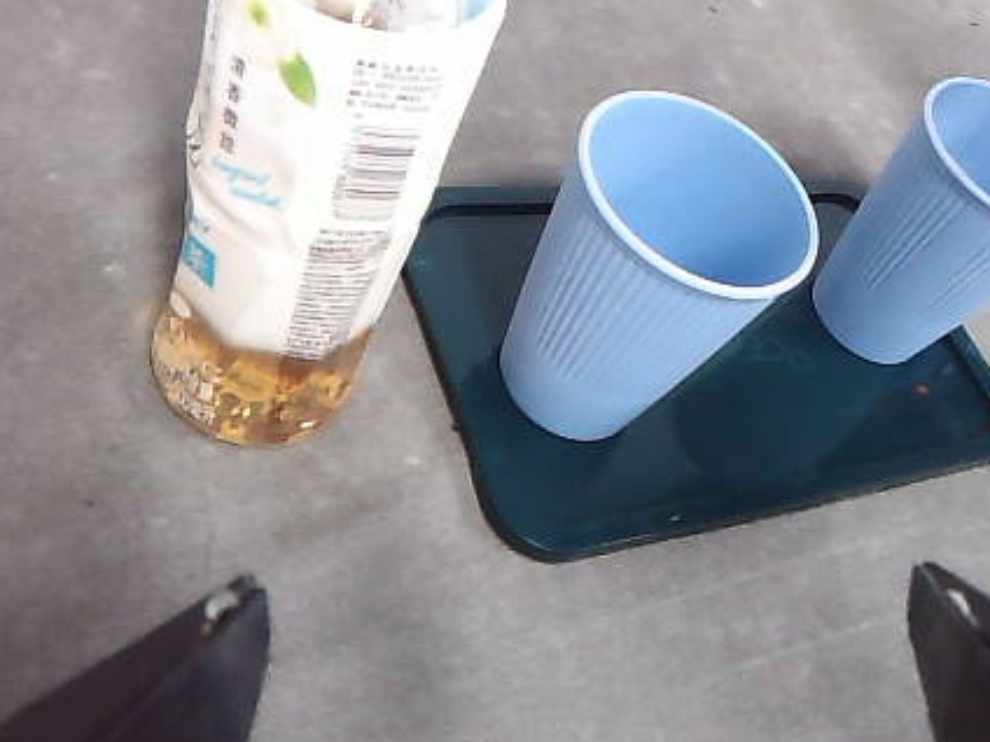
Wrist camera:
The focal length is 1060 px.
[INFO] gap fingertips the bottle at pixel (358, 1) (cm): 15.6
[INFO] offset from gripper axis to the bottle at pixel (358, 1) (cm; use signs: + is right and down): [-5.1, -6.1]
